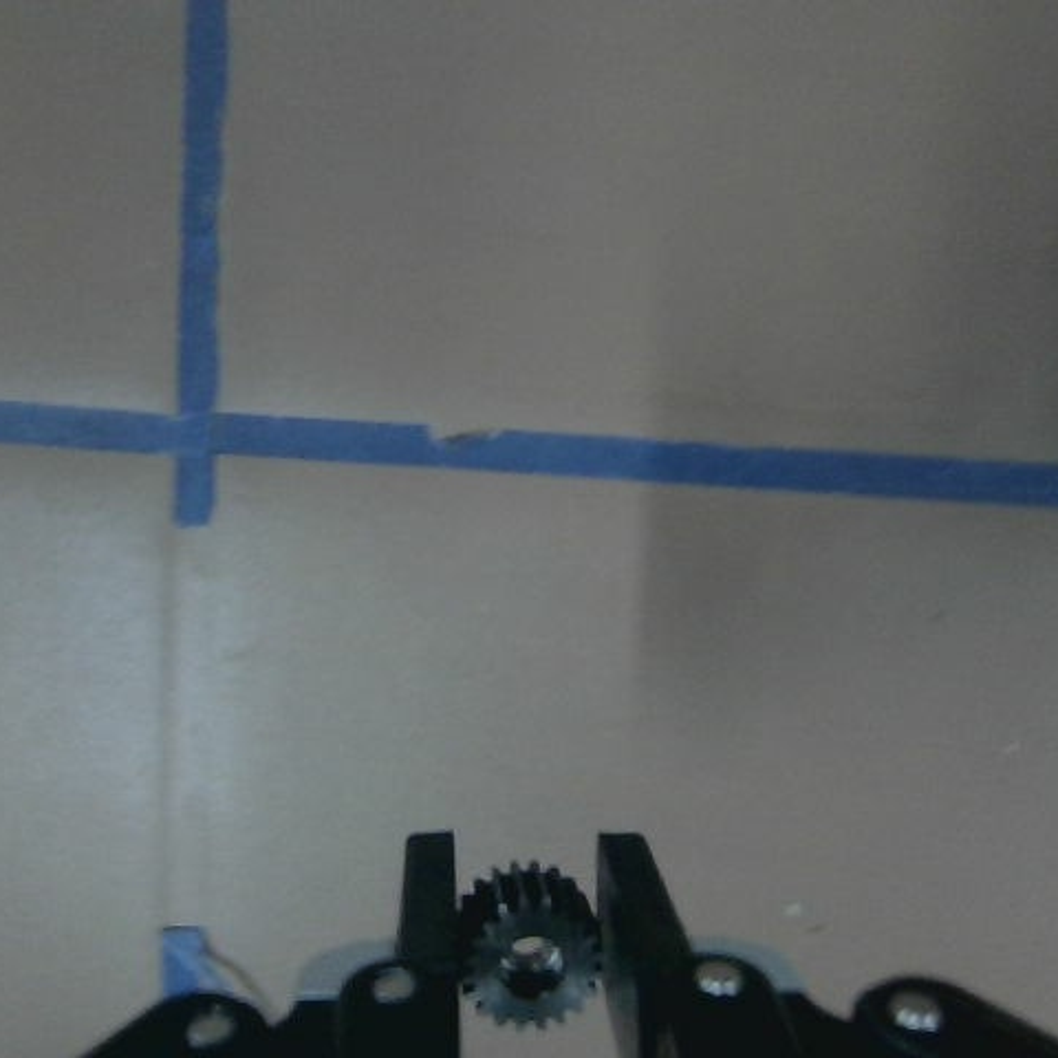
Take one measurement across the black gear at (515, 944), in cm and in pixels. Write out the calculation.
Real span ≈ 1.7 cm
Edge pixels: (463, 944), (598, 944)
Span in the image = 598 - 463 = 135 px
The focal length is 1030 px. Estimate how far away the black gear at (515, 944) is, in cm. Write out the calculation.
Depth = focal length · real span / span in the image = 1030 · 1.7 / 135 = 13.0 cm
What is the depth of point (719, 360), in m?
0.232
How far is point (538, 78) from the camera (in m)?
0.228
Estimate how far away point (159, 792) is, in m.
0.255
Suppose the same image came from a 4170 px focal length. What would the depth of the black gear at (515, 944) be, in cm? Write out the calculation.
Depth = focal length · real span / span in the image = 4170 · 1.7 / 135 = 52.5 cm
